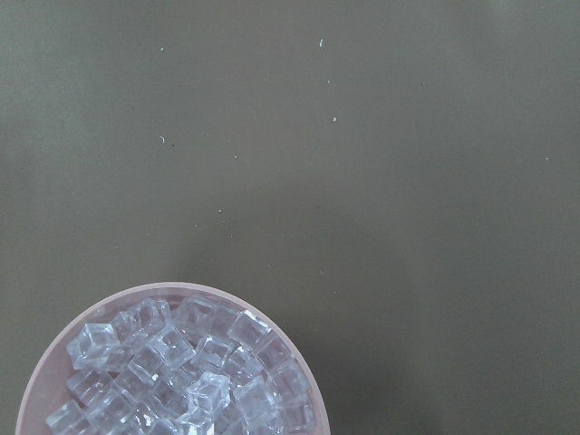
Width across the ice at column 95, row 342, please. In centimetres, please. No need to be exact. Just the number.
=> 3
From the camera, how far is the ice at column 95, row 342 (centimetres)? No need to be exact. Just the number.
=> 28
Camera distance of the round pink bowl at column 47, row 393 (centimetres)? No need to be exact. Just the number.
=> 28
